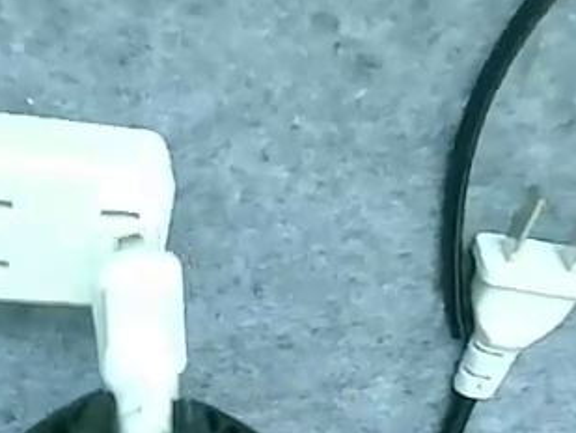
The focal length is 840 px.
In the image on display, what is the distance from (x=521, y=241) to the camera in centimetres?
17.4

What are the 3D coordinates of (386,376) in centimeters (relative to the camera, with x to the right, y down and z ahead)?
(2.2, 3.6, 19.3)

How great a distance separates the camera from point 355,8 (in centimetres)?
15.2

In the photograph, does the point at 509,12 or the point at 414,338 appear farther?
the point at 414,338

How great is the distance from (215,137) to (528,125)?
0.060m

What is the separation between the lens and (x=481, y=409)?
20.1 centimetres

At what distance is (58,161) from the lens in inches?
5.56

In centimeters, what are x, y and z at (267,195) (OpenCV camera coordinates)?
(-0.4, -0.4, 16.7)

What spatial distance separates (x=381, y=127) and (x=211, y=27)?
3.8 cm

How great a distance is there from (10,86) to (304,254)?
2.63 inches

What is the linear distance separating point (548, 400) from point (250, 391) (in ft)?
0.233

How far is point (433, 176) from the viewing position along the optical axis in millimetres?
170

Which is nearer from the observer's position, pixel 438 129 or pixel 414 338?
pixel 438 129

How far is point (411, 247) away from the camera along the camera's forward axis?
177 mm

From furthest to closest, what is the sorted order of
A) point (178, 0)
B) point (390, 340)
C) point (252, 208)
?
point (390, 340), point (252, 208), point (178, 0)

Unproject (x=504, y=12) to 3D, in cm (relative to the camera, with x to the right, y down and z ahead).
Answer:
(3.8, -3.6, 15.7)

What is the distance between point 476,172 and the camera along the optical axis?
0.171 meters

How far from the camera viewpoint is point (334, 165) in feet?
0.544

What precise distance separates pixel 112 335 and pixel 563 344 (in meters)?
0.110

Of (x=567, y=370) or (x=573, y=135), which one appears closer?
(x=573, y=135)

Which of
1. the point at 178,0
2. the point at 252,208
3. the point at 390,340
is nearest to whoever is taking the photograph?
the point at 178,0

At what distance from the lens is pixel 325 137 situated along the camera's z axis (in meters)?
0.163

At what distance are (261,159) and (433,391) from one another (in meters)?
0.073
